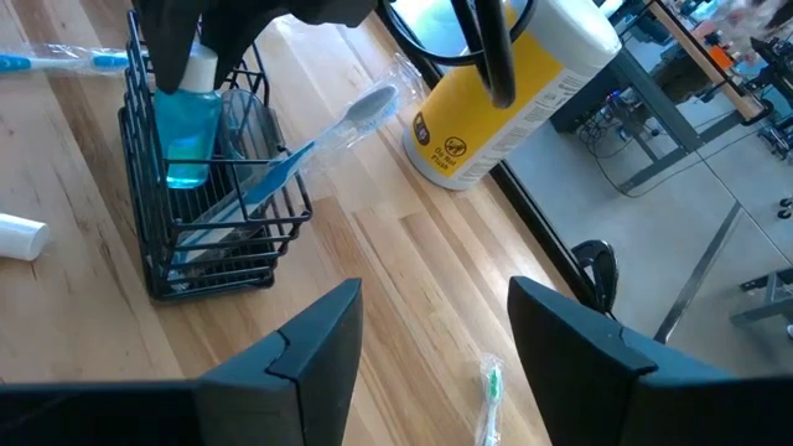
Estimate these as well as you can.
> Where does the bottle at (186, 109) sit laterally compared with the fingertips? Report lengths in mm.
Looks like 135 millimetres left.
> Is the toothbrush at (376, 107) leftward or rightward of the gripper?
From what I can see, left.
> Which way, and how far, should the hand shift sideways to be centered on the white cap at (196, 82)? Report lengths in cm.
Probably 12.6 centimetres left.
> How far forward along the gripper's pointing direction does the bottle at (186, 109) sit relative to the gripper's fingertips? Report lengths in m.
Still 0.137 metres.
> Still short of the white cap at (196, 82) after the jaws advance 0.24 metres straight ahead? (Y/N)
N
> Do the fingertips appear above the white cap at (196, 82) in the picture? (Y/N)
N.
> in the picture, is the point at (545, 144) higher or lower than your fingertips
The point at (545, 144) is higher in the picture.
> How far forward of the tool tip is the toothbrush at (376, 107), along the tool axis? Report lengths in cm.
13.2 centimetres.
